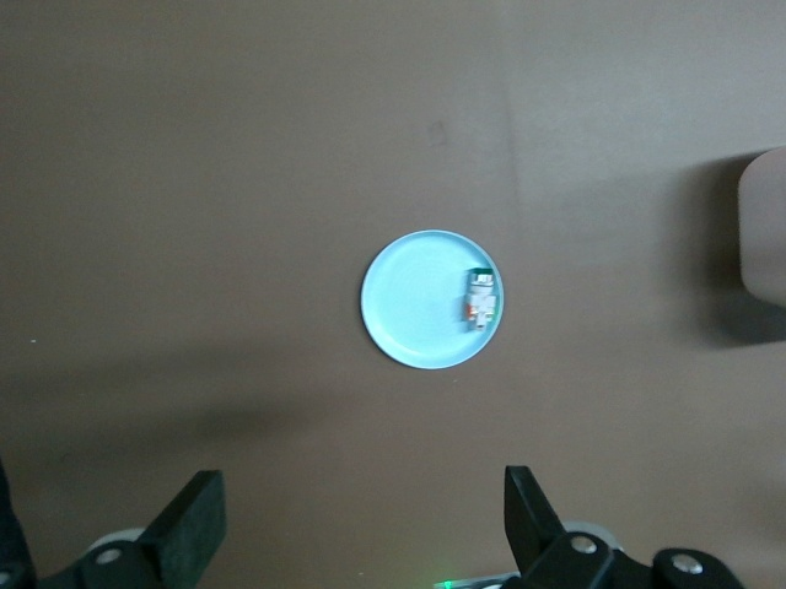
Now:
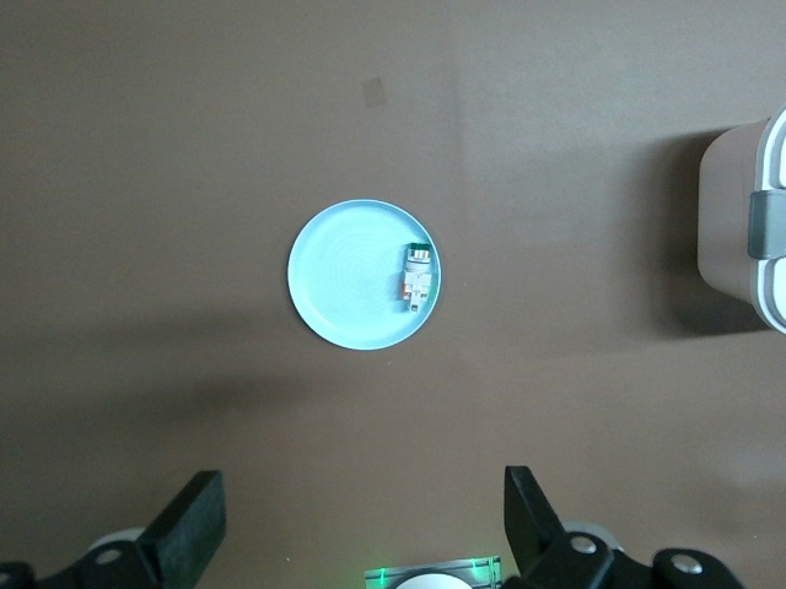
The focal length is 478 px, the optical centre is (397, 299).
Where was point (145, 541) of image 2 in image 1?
on the gripper
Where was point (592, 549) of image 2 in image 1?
on the gripper
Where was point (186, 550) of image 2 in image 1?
on the gripper
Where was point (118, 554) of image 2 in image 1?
on the gripper
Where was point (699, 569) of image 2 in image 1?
on the gripper
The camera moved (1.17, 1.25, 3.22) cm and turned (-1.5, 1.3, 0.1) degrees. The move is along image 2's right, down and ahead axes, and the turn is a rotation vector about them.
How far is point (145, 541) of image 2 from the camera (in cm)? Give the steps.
Same point in image 1: it moves with the camera, so can't triangulate
Depth by eye: about 11.5 cm
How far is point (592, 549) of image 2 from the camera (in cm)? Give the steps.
Same point in image 1: it moves with the camera, so can't triangulate
Depth by eye: about 10.1 cm
